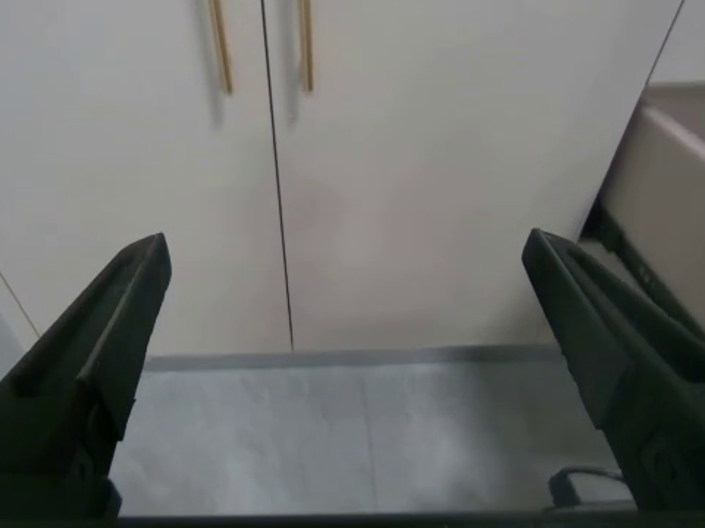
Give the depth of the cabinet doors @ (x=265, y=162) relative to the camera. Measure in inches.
22.2 in
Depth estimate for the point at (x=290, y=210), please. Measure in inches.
24.3 in
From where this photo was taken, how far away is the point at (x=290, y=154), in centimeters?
56.1 cm
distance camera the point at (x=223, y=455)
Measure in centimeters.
79.0 cm
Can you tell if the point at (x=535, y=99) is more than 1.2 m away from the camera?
No
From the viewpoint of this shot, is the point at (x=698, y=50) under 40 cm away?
No
